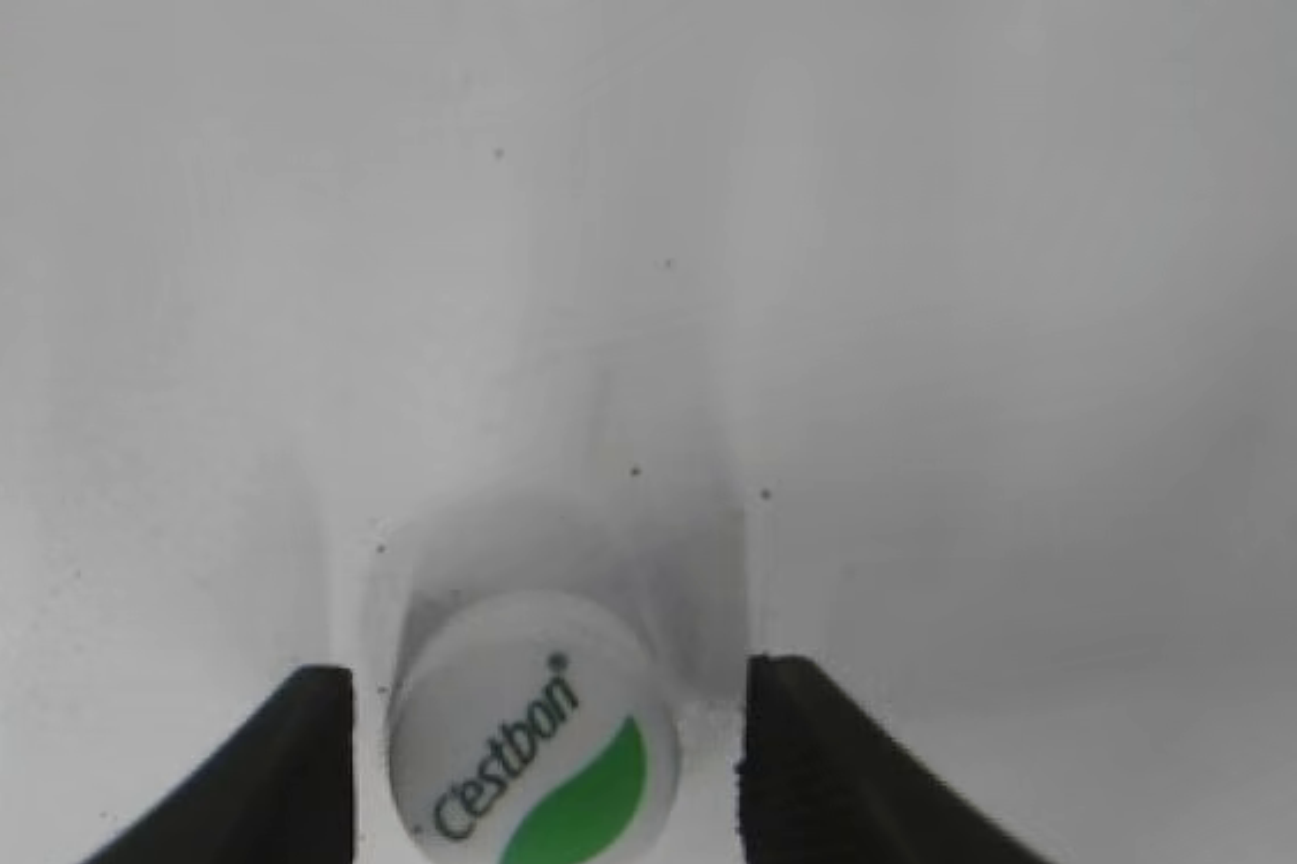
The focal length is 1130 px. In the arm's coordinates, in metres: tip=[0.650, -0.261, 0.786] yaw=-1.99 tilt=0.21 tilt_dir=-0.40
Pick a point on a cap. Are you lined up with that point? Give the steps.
Cap: pixel (533, 768)
Where the gripper would land: (554, 748)
Offset right in the picture ≈ -0.002 m
Offset up in the picture ≈ 0.002 m
Picture right, in the arm's axes = (cos(yaw), sin(yaw)) = (cos(-1.99), sin(-1.99)) = (-0.407, -0.913)
Picture up, in the arm's axes = (-sin(yaw), cos(yaw)) = (0.913, -0.407)
Move = offset right × picture right + offset up × picture up = -0.002 × (-0.407, -0.913) + 0.002 × (0.913, -0.407) = (0.003, 0.001) m
Goal = tip + move = (0.650, -0.261) + (0.003, 0.001) = (0.653, -0.260) m
Length of the move = √(0.003² + 0.001²) = 0.003 m
Lined up (within 0.02 m)? 0.003 < 0.02, so yes
